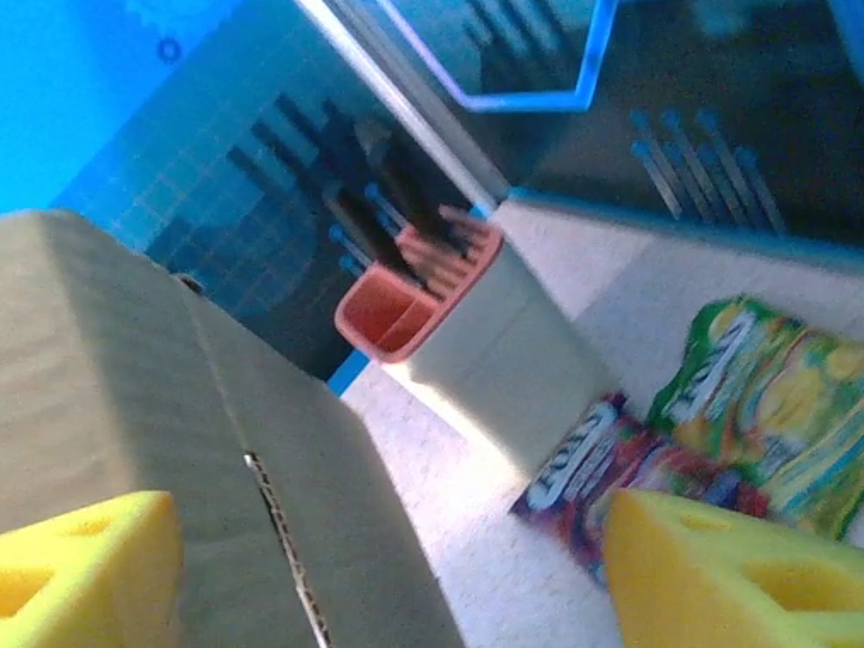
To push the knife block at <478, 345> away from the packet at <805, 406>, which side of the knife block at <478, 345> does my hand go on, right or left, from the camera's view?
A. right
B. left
A.
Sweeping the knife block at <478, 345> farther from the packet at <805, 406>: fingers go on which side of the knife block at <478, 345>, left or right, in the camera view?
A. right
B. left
A.
